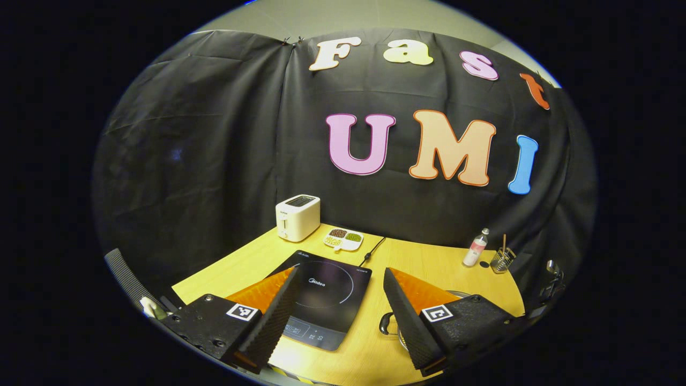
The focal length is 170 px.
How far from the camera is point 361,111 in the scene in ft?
2.048

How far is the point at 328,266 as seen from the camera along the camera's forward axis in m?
0.466

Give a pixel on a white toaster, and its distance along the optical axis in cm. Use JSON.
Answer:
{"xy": [297, 217], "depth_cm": 62.1}

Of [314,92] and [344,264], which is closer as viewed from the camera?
[344,264]

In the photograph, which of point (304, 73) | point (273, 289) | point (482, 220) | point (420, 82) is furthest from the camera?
point (304, 73)

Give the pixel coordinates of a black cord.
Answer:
(367,256)

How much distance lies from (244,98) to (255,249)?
0.781m

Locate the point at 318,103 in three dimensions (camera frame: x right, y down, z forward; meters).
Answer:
(-0.120, -0.493, 0.677)

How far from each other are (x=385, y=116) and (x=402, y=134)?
108mm

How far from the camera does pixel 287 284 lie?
0.108m

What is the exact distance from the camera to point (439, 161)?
570 millimetres

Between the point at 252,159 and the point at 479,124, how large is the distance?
3.393 ft

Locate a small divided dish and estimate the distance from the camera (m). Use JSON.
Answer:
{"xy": [344, 239], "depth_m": 0.686}

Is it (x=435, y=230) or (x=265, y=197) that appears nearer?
(x=435, y=230)

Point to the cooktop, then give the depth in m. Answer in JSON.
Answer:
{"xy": [324, 295], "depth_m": 0.356}

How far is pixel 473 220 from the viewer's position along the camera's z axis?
0.584 meters

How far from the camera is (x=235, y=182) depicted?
695 mm

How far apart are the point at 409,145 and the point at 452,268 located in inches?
22.06

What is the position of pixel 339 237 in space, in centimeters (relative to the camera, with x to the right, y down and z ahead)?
(-1.9, 18.8, 69.7)

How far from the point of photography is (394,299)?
10.4 centimetres

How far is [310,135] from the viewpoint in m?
0.739
